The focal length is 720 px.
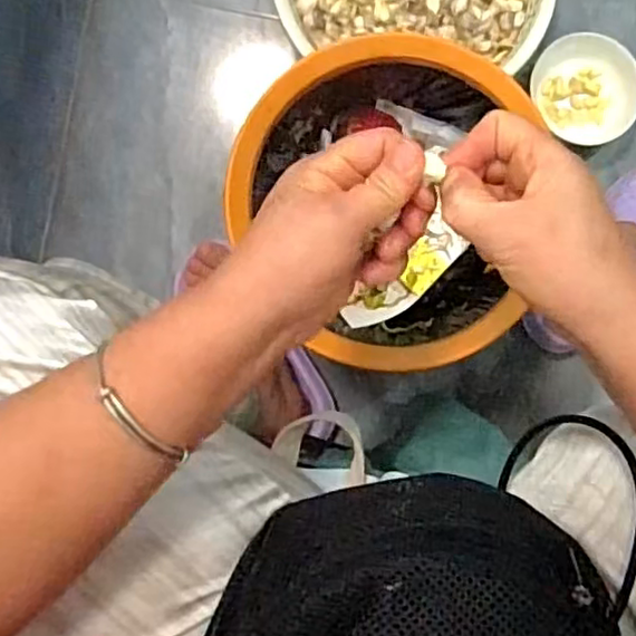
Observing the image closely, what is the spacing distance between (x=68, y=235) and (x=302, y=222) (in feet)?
1.931

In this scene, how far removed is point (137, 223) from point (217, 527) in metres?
0.493

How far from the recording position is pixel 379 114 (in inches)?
25.67

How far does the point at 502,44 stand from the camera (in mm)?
732

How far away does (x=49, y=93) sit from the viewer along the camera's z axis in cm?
83.8

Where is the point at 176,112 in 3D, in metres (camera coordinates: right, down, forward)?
(-0.158, -0.241, 0.840)

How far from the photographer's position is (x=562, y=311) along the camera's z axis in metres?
0.308

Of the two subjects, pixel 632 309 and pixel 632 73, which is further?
pixel 632 73

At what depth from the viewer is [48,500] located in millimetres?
334

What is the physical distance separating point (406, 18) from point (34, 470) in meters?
0.598

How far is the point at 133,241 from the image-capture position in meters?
0.860

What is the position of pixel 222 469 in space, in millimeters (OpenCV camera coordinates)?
(-54, 89, 458)

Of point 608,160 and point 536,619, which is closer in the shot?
point 536,619

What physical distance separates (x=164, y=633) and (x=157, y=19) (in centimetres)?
65.8

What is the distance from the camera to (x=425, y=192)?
347mm

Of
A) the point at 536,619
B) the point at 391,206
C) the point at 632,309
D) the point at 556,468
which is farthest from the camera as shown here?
the point at 556,468

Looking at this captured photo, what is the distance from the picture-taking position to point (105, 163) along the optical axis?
843 millimetres

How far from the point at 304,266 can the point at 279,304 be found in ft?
0.068

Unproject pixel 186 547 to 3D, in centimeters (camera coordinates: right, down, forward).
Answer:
(-7.0, 12.7, 43.6)

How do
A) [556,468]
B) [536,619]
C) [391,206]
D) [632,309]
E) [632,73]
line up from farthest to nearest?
[632,73] > [556,468] > [536,619] > [391,206] > [632,309]

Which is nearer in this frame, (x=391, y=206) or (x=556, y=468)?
(x=391, y=206)

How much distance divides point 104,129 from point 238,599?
0.580 metres

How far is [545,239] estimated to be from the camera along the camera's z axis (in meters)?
0.305
